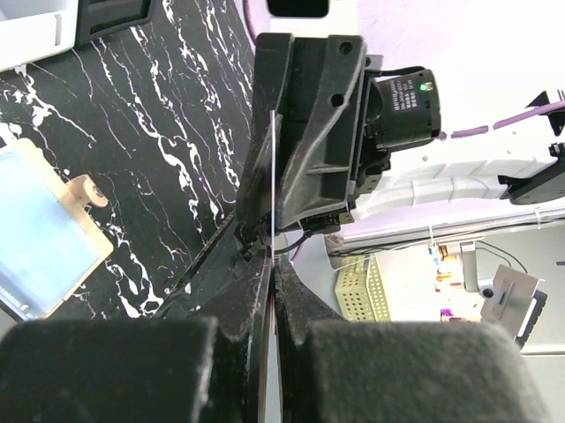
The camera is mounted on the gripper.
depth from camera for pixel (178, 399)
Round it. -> Approximately 3 cm.
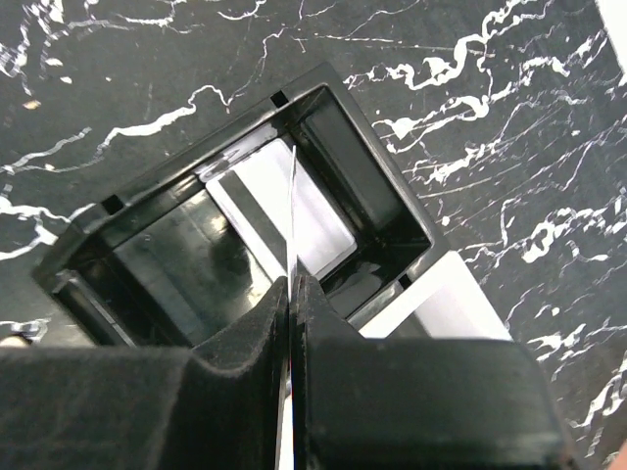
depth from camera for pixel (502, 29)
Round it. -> Approximately 33 cm.
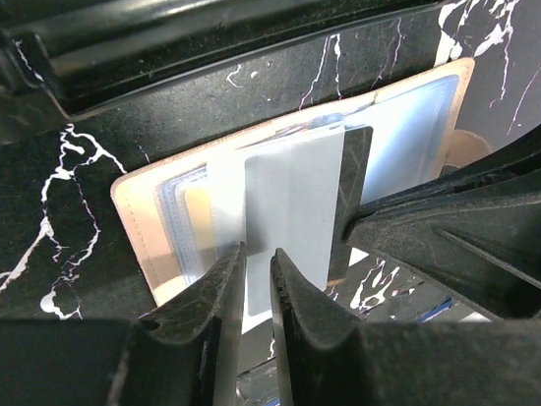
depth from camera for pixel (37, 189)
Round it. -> Approximately 10 cm.
